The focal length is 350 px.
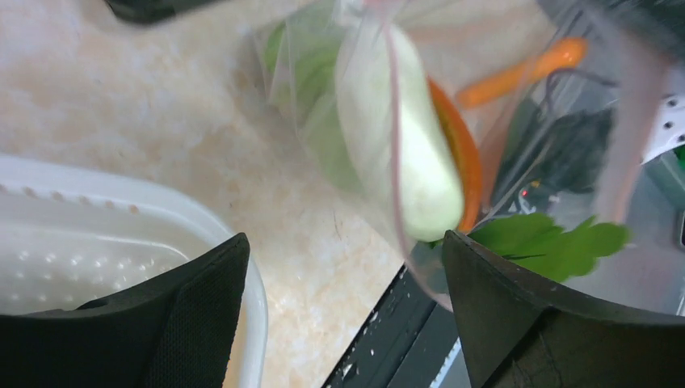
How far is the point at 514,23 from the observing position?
519mm

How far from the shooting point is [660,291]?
61.5cm

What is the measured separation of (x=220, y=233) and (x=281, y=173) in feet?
0.569

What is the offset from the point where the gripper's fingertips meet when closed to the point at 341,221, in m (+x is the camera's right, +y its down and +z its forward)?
(-0.008, 0.011, 0.247)

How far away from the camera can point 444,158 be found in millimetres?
179

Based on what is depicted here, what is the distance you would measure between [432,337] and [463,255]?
0.346 meters

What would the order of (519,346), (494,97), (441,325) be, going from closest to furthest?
1. (519,346)
2. (441,325)
3. (494,97)

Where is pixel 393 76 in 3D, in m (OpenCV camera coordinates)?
(0.021, -0.055, 0.163)

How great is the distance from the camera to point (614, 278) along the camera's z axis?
22.47 inches

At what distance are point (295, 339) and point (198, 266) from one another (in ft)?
0.973

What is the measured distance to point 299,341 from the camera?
371 millimetres

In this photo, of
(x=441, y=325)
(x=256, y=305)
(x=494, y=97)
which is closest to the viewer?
(x=256, y=305)

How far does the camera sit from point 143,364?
0.232 ft

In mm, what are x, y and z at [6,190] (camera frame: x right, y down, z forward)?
(-168, -2, 170)

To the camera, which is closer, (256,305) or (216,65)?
(256,305)

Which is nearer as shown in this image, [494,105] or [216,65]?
[216,65]

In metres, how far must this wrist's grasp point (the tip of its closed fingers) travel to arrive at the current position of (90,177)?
0.144

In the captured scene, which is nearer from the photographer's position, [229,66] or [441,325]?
[229,66]

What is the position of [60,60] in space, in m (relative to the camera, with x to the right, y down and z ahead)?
(-0.253, -0.117, 0.303)

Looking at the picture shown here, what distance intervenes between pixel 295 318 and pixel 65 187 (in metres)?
0.252

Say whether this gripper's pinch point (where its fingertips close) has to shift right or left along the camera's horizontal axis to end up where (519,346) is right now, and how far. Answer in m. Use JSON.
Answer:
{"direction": "right", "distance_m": 0.041}

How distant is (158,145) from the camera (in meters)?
0.329

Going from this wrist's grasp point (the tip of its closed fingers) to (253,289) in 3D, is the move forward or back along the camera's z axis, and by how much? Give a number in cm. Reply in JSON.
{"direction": "forward", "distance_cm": 6.6}

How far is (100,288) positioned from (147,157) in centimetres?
12.3

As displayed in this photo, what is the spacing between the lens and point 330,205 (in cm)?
39.3

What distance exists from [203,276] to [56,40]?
1.102 ft

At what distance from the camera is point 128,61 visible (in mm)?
323
